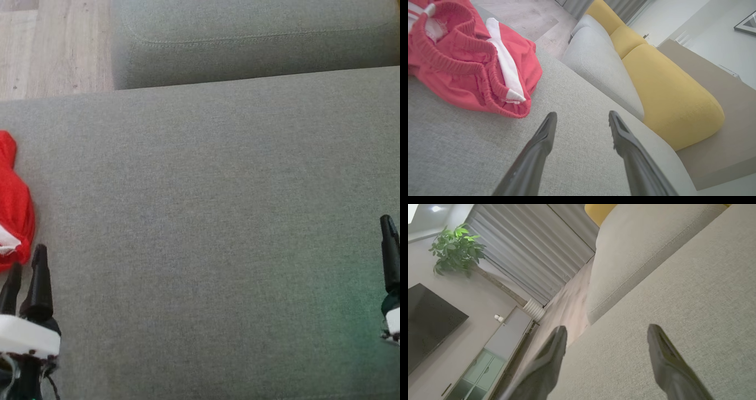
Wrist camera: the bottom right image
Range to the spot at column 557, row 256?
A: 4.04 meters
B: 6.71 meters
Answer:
A: 4.04 meters
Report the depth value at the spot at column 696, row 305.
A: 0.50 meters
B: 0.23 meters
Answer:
B: 0.23 meters
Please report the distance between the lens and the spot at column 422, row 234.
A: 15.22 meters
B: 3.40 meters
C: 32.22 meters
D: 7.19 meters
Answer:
B: 3.40 meters
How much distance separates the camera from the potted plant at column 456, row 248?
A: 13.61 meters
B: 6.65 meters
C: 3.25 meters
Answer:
C: 3.25 meters
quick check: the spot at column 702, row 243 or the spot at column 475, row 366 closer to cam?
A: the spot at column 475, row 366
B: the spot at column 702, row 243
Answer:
B: the spot at column 702, row 243
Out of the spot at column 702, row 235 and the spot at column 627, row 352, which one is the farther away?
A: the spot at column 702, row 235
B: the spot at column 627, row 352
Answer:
A: the spot at column 702, row 235
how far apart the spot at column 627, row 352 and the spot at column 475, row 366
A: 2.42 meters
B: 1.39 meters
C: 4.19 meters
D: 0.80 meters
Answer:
A: 2.42 meters
